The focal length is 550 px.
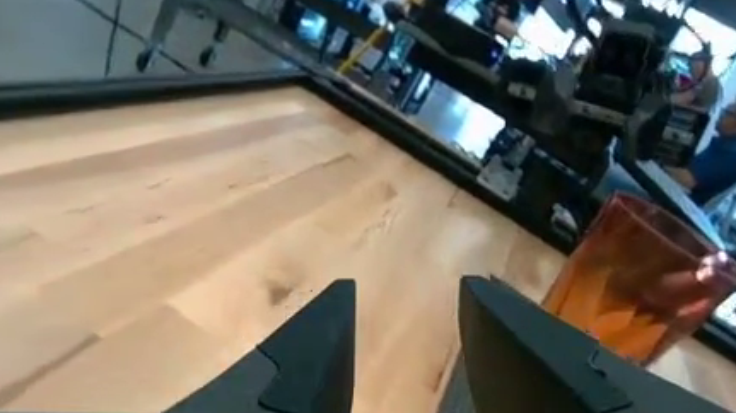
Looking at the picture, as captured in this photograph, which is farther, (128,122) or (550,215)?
(550,215)

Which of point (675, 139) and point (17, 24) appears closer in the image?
point (675, 139)

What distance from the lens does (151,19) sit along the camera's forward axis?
356.3cm

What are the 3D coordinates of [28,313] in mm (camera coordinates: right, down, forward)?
(-161, 50, 256)

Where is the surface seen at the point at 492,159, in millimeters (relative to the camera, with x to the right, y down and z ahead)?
(197, -74, 881)

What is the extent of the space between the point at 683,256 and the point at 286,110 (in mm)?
483

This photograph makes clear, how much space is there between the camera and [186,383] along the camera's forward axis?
0.875 feet

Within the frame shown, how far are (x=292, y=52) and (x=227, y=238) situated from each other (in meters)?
2.962

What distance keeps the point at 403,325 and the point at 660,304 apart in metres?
0.166

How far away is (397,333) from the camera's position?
0.387 m

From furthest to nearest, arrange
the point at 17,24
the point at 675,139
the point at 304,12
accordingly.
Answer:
1. the point at 304,12
2. the point at 17,24
3. the point at 675,139

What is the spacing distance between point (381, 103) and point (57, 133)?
0.549 m

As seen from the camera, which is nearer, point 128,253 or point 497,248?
point 128,253

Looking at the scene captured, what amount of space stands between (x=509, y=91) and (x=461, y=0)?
0.662 meters

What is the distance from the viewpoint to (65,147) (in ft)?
1.260

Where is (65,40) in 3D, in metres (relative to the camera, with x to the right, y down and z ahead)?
(-1.520, -0.837, 2.736)

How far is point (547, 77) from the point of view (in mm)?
525

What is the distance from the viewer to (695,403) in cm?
6.1

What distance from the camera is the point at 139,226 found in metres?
0.352

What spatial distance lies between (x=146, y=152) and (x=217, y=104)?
0.171 m

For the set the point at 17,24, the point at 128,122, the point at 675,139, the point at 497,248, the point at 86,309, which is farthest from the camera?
the point at 17,24

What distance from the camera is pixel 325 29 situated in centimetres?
376.4

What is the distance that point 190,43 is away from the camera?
137.08 inches
